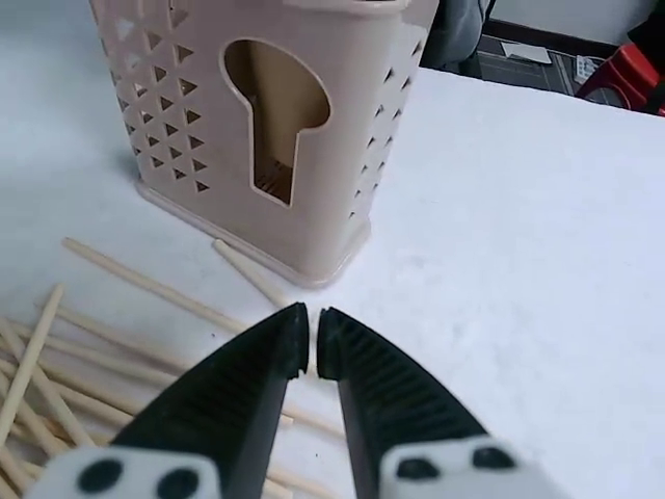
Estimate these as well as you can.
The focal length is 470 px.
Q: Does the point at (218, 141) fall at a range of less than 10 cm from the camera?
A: No.
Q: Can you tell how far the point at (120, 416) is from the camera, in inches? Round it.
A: 9 in.
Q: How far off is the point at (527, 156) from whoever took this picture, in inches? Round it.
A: 15 in.
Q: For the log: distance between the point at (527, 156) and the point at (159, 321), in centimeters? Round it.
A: 31 cm.
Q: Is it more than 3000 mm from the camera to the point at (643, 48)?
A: No.
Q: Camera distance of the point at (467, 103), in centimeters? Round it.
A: 42 cm.
